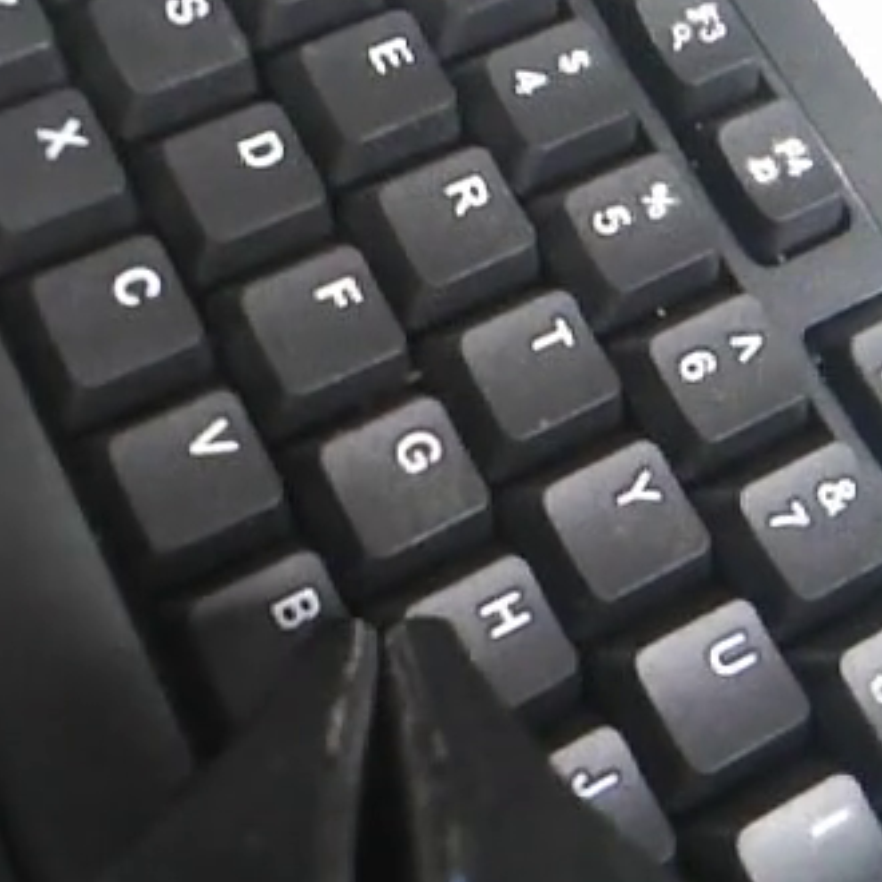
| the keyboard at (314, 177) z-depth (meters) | 0.14 |
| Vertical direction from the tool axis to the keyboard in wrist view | up |
